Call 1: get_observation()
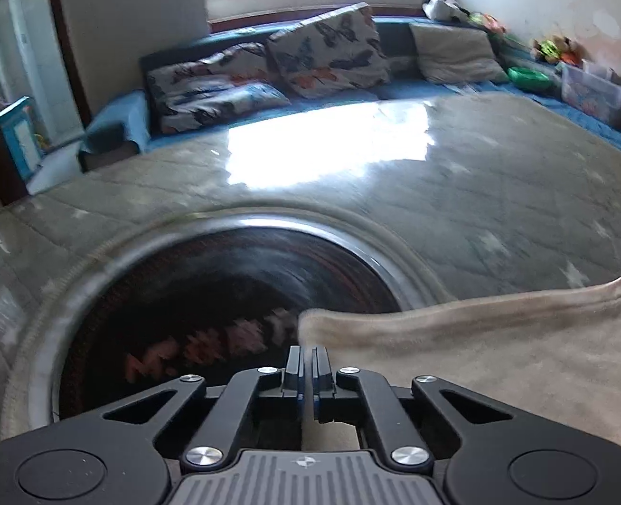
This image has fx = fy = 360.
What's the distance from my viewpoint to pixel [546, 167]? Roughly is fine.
327 mm.
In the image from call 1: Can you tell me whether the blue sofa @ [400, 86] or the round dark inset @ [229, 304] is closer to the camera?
The round dark inset.
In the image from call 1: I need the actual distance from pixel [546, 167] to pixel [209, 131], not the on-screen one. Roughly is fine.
1287 mm.
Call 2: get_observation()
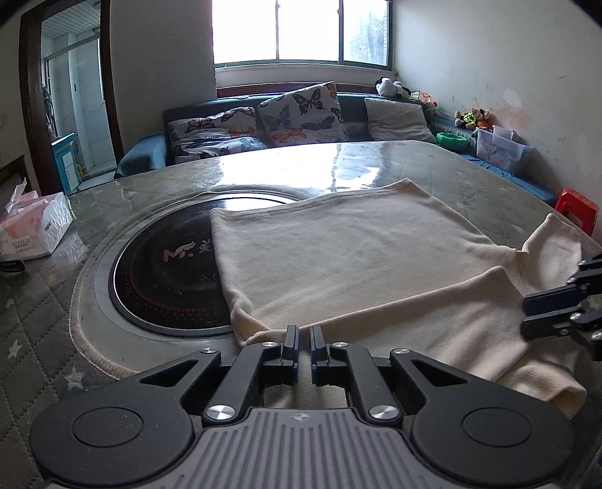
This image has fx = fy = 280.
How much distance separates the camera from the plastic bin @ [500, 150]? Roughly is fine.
1531 mm.
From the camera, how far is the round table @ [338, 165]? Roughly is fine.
477 mm.
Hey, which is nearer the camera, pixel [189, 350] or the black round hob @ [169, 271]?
Pixel [189, 350].
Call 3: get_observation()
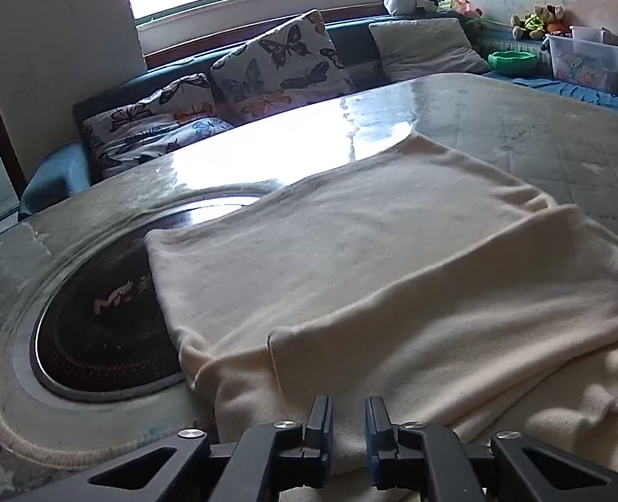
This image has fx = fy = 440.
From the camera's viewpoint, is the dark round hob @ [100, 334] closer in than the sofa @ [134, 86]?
Yes.
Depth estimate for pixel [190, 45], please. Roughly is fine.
2202 mm.
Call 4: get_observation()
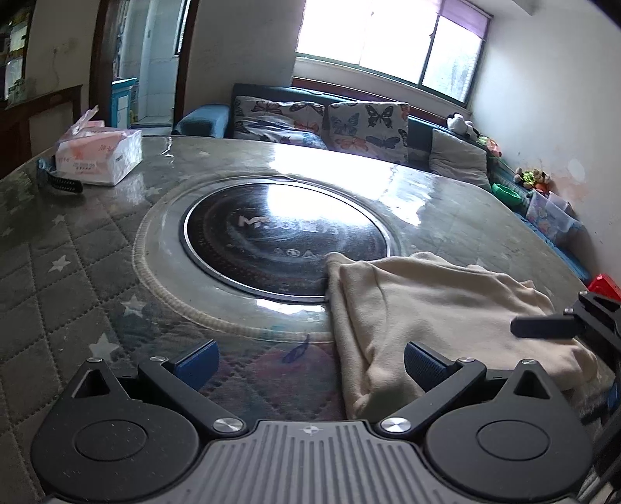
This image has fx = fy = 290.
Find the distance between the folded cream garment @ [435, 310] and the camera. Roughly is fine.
222 mm.
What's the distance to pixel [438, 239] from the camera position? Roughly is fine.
371 mm.
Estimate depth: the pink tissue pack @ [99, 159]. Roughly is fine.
291 mm.
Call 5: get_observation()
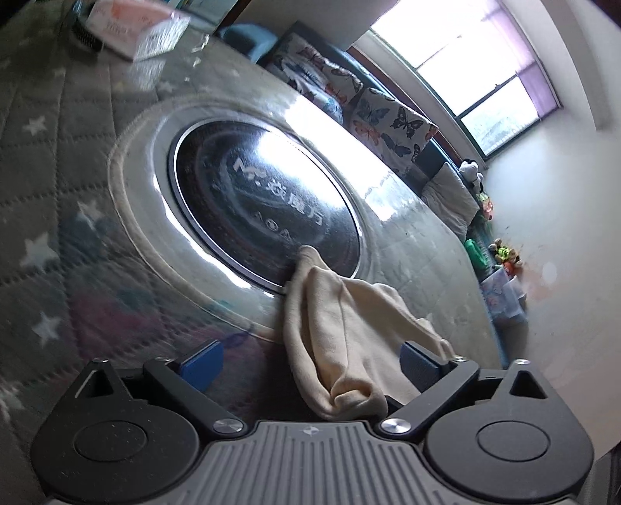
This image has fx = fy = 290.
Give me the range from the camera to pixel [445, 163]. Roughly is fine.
2034 mm.
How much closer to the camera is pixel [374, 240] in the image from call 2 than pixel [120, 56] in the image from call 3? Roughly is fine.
1570 mm.
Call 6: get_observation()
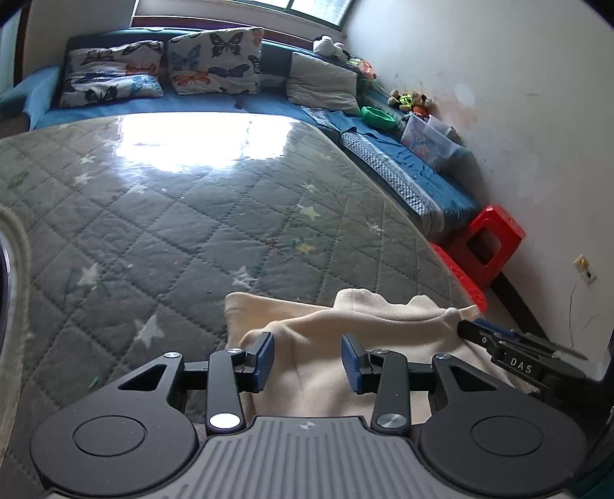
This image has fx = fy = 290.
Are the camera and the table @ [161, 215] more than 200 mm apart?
Yes.
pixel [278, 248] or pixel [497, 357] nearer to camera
Pixel [497, 357].
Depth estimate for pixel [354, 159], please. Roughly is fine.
1583 mm.
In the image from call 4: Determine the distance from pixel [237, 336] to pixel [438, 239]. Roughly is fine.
303 mm.
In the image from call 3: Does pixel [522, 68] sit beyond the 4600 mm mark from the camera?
No.
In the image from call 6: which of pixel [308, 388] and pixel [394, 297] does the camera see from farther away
Pixel [394, 297].
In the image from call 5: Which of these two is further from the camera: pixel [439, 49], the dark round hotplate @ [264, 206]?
Pixel [439, 49].
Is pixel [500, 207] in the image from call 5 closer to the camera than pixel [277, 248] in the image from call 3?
No.
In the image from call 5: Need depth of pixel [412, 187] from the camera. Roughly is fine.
2058 mm.
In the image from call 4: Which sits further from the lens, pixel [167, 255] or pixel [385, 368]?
Pixel [167, 255].
